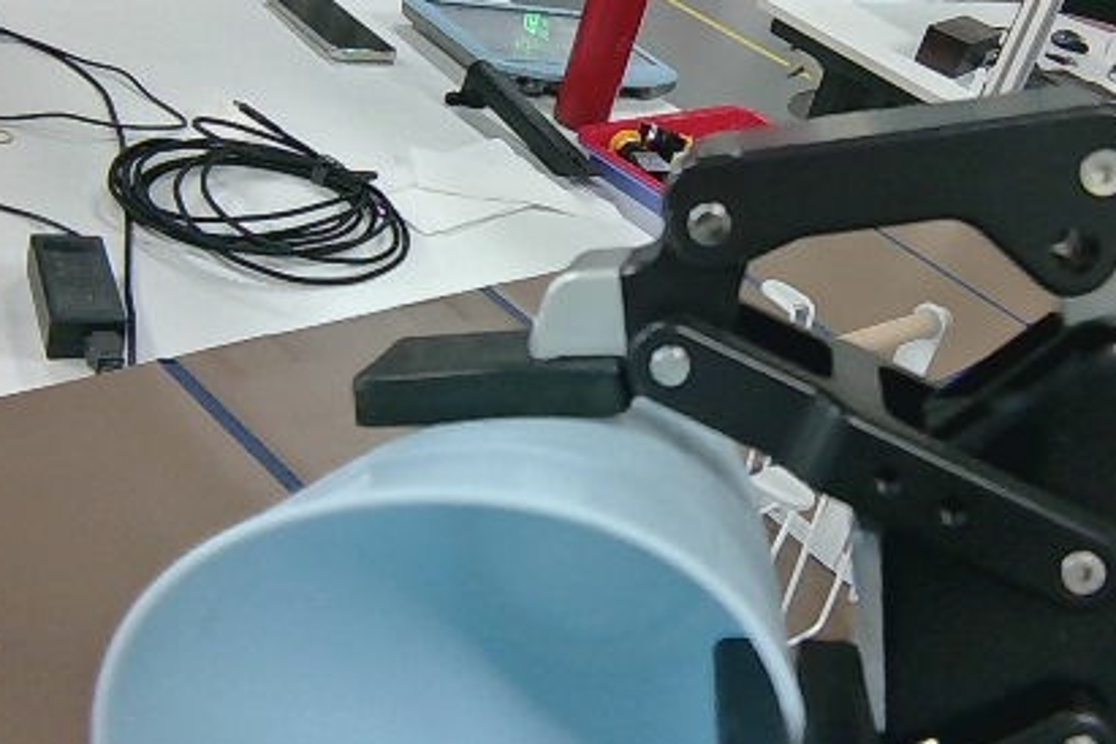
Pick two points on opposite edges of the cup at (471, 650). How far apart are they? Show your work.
Real span ≈ 8.4 cm
Edge pixels: (94, 717), (779, 597)
Apparent span = √((779 − 94)² + (717 − 597)²) = 695 px
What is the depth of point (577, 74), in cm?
136.2
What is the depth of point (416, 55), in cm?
143.4
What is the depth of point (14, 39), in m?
1.134
